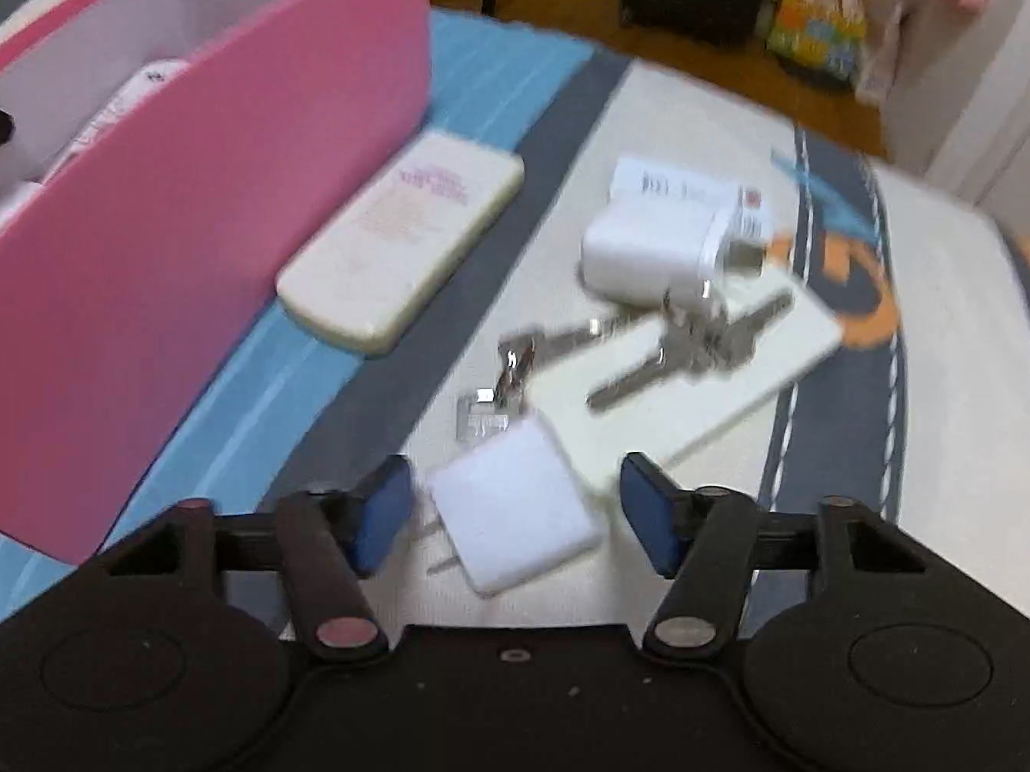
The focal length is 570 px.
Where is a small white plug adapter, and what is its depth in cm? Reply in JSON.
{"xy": [511, 515], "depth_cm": 16.3}
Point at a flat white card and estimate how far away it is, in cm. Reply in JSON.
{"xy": [715, 382], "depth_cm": 19.9}
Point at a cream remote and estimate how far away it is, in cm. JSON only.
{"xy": [399, 243], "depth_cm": 22.5}
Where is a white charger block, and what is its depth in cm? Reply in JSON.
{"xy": [665, 238], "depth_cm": 20.5}
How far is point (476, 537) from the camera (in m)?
0.160
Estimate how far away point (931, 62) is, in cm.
97.6
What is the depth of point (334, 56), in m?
0.197
